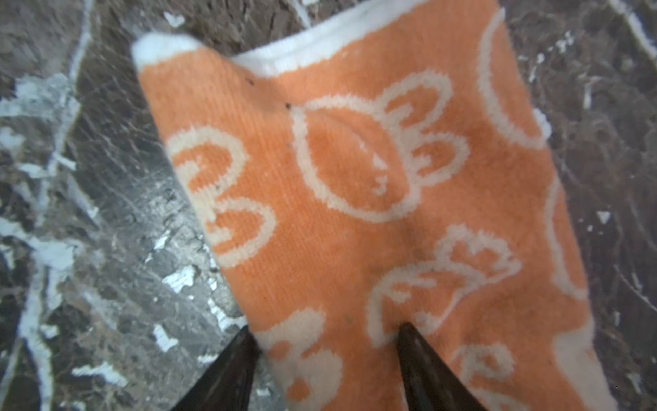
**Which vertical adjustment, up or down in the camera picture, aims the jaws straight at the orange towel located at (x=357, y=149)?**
up

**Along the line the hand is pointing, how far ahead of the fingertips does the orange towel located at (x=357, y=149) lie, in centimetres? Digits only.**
1.2

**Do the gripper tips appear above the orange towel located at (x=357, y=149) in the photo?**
no

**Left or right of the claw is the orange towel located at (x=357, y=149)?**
right

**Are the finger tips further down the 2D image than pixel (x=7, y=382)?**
no

